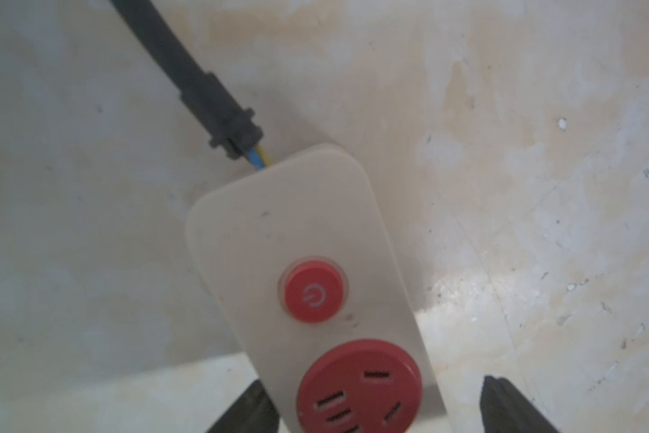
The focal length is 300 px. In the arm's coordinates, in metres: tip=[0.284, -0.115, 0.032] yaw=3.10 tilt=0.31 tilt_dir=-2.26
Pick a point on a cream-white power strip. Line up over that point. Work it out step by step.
Cream-white power strip: pixel (287, 236)
Where the gripper would land: (371, 384)
Error right in the image ≈ -0.021 m
Error up in the image ≈ 0.049 m
Image right, in the arm's axes = (cos(yaw), sin(yaw)) = (cos(3.10), sin(3.10)) = (-0.999, 0.042)
Image up, in the arm's axes = (-sin(yaw), cos(yaw)) = (-0.042, -0.999)
Move = error right × image right + error up × image up = -0.021 × (-0.999, 0.042) + 0.049 × (-0.042, -0.999) = (0.019, -0.050) m
Target = tip + move = (0.284, -0.115) + (0.019, -0.050) = (0.303, -0.165) m
Length of the move = √(0.019² + (-0.050)²) = 0.053 m
Lined up before the move (within 0.02 m)? 0.053 ≥ 0.02, so no
